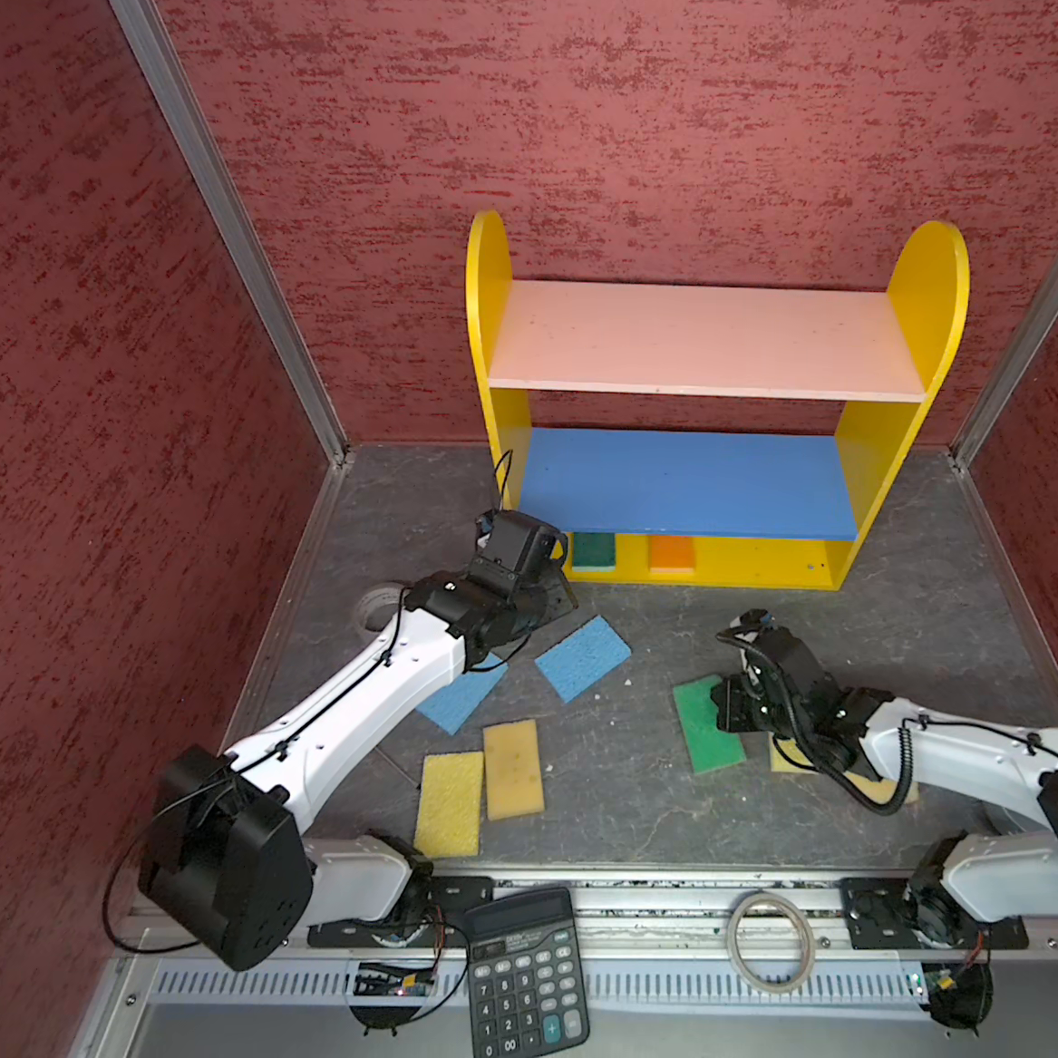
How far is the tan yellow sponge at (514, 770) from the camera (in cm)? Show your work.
Endpoints: (510, 722), (517, 817)
Real size ≈ 11.6 cm
Size in the image = sqrt((517 - 510)^2 + (817 - 722)^2) = 95 px
Focal length ≈ 660 px
Depth = focal length * real size / size in the image = 660 * 11.6 / 95 = 80.6 cm
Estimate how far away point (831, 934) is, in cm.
74.1
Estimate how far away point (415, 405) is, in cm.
120.4
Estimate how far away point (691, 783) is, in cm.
85.2
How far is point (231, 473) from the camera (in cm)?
94.8
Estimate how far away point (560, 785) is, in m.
0.847
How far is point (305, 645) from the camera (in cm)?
97.3
